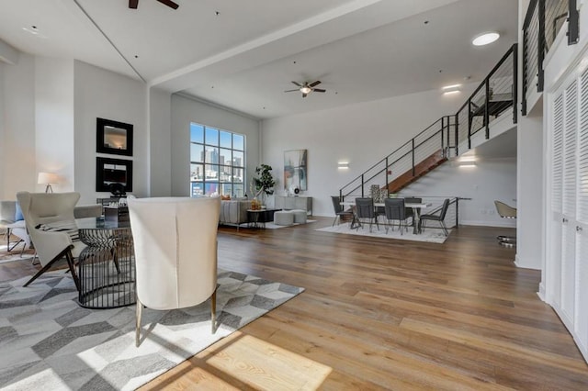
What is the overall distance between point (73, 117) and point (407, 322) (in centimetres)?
805

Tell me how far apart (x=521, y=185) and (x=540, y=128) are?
0.77m

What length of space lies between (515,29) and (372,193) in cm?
450

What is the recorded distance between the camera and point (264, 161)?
1249 centimetres

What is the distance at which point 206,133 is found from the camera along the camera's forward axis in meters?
10.1

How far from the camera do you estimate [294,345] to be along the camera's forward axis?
1.90m

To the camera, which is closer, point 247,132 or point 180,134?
point 180,134

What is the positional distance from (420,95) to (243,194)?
25.4 ft

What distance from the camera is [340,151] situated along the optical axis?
413 inches

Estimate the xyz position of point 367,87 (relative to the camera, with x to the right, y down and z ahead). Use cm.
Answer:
(228, -337, 832)

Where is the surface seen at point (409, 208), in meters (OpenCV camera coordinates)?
(3.06, 0.35, 7.07)

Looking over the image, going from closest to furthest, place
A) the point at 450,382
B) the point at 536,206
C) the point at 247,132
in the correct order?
the point at 450,382 → the point at 536,206 → the point at 247,132

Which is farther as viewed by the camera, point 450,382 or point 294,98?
point 294,98

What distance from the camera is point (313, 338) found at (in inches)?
78.5

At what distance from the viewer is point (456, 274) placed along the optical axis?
11.2 feet

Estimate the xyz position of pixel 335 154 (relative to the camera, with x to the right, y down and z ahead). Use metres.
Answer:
(1.66, -1.62, 10.60)

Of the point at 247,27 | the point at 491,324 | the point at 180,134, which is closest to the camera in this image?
the point at 491,324

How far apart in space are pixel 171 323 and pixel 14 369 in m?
0.90

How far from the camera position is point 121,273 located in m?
3.47

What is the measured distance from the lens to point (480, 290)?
2.90m

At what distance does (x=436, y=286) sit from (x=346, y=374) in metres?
1.92

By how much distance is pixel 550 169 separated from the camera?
8.44ft
